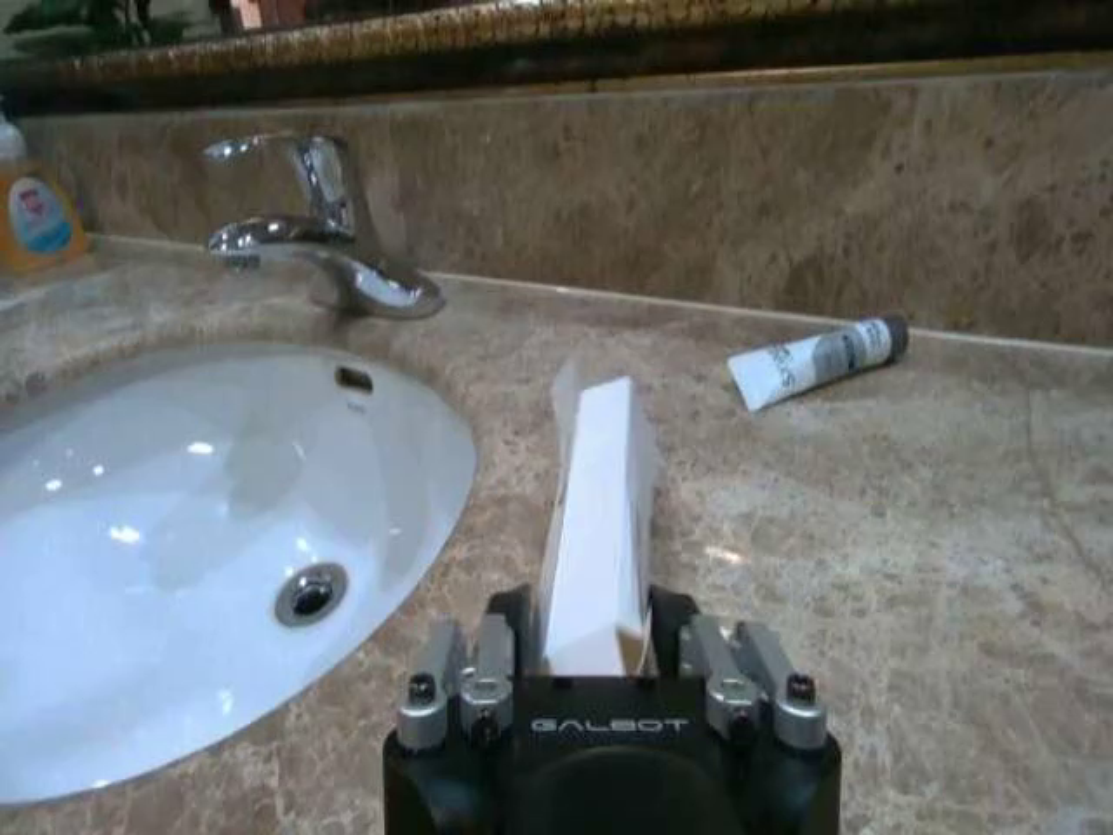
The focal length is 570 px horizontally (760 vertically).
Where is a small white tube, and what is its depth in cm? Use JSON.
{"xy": [814, 364], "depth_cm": 34.9}
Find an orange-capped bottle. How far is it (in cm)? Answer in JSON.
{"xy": [32, 214], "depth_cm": 72.2}
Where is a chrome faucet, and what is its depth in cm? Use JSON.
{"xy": [327, 242], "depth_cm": 46.8}
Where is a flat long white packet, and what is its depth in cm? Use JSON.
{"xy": [593, 496], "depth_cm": 23.5}
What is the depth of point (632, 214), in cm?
45.8
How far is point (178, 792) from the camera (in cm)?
20.2
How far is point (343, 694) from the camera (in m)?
0.223
